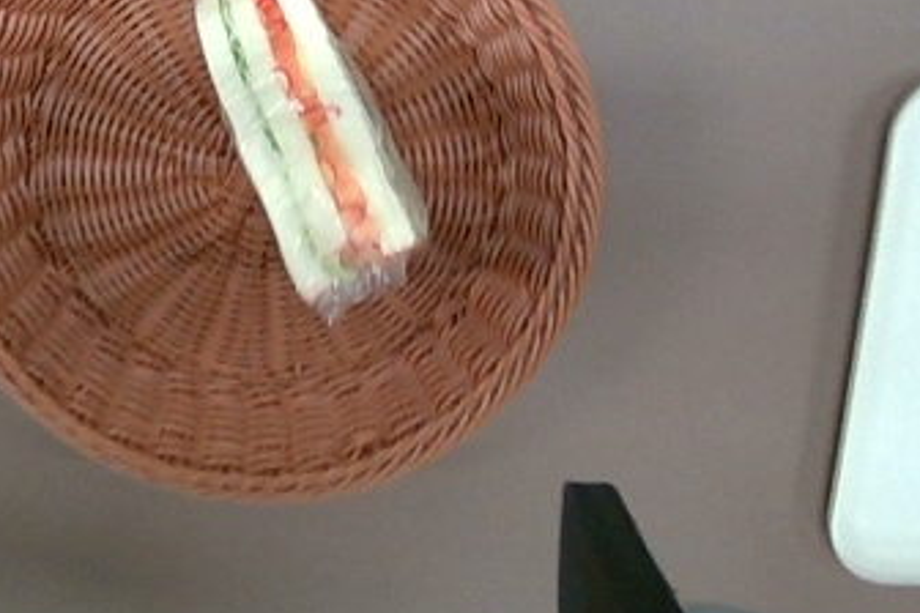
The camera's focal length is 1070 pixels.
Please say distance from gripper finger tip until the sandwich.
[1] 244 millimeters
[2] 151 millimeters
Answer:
[1] 244 millimeters
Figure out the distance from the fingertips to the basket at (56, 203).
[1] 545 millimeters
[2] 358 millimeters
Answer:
[2] 358 millimeters
